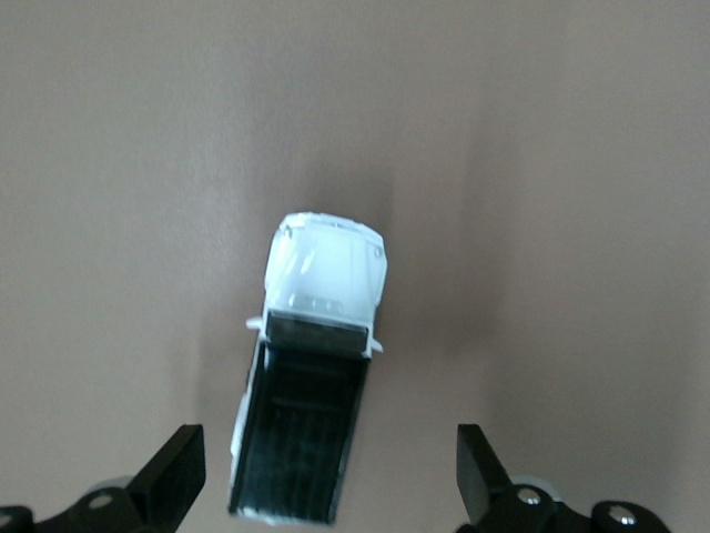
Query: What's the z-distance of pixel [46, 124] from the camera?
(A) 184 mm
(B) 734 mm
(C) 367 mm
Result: (A) 184 mm
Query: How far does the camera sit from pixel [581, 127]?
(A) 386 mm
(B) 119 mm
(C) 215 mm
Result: (C) 215 mm
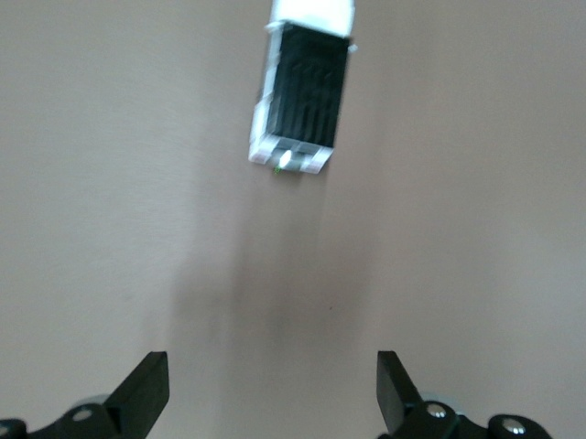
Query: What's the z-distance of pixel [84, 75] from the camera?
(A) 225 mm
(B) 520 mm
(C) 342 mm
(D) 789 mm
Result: (A) 225 mm
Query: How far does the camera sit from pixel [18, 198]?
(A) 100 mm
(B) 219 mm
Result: (B) 219 mm
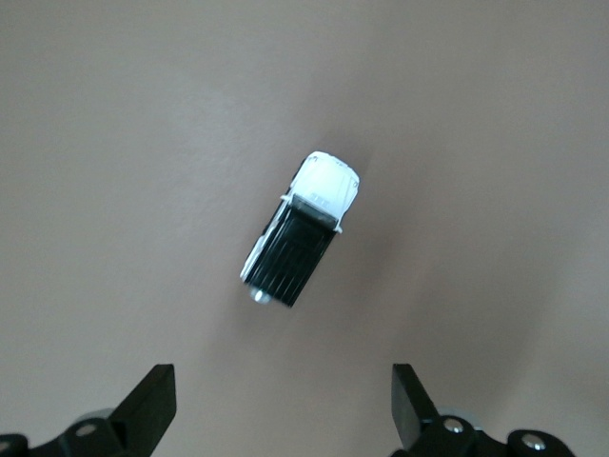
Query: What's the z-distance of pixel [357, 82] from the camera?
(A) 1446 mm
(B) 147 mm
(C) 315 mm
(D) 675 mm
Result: (C) 315 mm
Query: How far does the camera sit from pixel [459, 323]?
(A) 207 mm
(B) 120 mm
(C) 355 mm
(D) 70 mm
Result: (C) 355 mm
